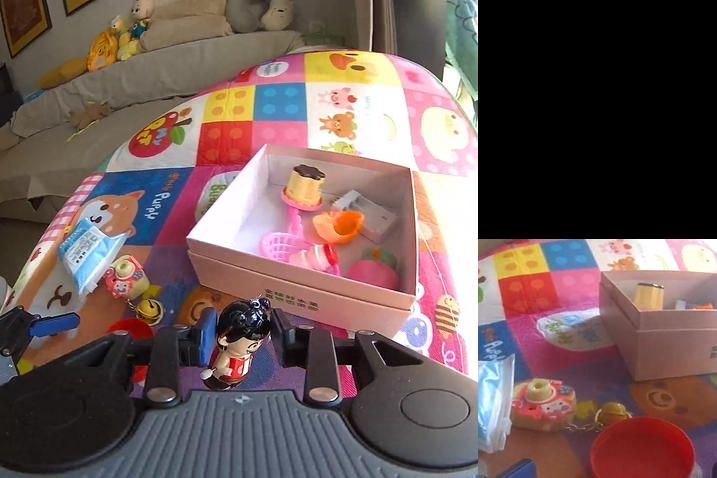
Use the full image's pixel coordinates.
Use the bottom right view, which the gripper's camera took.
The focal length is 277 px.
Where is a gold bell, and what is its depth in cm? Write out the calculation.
Pixel: (613, 412)
Edges: (594, 419), (625, 407)
Span in the image = sqrt((625 - 594)^2 + (419 - 407)^2) = 33 px
True span: about 2.5 cm
Depth = focal length * true span / span in the image = 277 * 2.5 / 33 = 21.0 cm
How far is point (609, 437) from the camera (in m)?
0.17
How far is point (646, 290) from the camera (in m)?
0.36
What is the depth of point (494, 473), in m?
0.17
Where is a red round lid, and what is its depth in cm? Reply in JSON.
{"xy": [642, 462], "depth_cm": 15.8}
